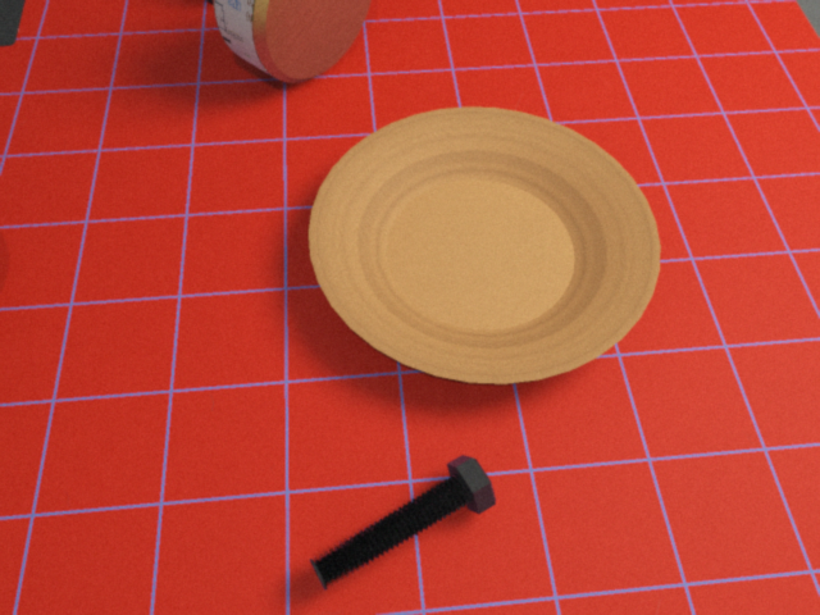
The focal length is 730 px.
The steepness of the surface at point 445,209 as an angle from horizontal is 0°.
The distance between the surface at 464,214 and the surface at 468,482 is 13 centimeters.
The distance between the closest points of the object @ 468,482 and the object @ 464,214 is 3 centimeters.
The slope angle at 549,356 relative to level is 28°.
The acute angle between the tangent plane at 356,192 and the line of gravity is 63°.
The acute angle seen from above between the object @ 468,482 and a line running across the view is 31°.
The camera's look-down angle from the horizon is 57°.
